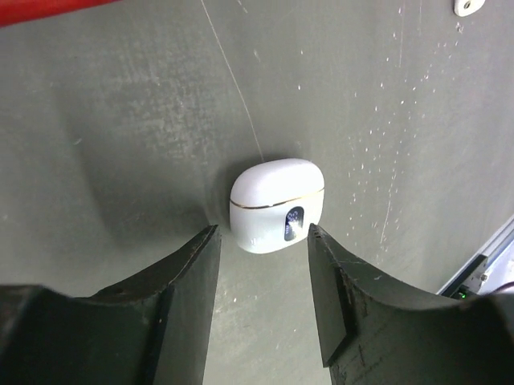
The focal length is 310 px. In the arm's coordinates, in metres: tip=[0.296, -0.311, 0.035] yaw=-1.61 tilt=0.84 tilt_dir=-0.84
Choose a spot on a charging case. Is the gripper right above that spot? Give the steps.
Charging case: at (277, 204)
Spot straight below the gripper: (263, 233)
Gap right in the picture ≈ 0.003 m
Gap up in the picture ≈ 0.015 m
Picture right, in the arm's axes = (cos(yaw), sin(yaw)) = (cos(-1.61), sin(-1.61)) = (-0.039, -0.999)
Picture up, in the arm's axes = (-sin(yaw), cos(yaw)) = (0.999, -0.039)
Move = gap right · picture right + gap up · picture up = 0.003 · (-0.039, -0.999) + 0.015 · (0.999, -0.039) = (0.015, -0.004) m
New position = tip + move = (0.296, -0.311) + (0.015, -0.004) = (0.311, -0.315) m
Distance to move = √(0.015² + (-0.004)²) = 0.016 m
Lined up (within 0.02 m)? 0.016 < 0.02, so yes
